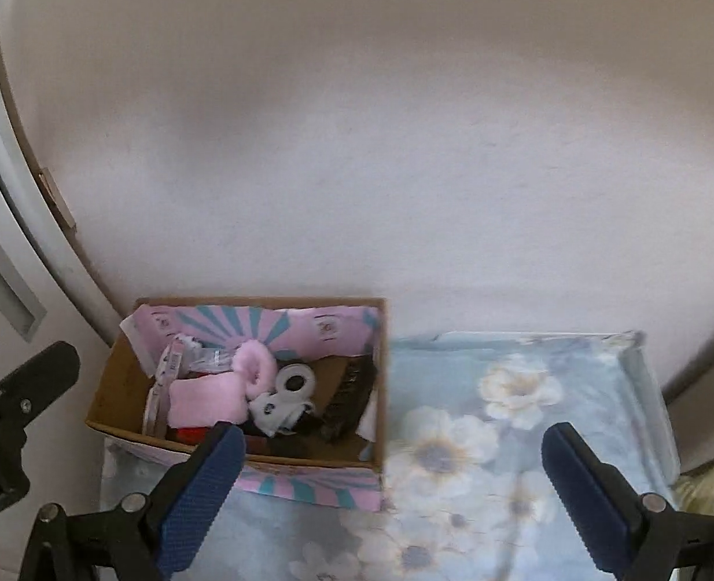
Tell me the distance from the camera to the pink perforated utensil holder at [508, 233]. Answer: No pink perforated utensil holder visible.
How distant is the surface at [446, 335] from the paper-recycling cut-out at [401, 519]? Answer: Paper-recycling cut-out not found.
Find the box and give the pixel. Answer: [118, 393]
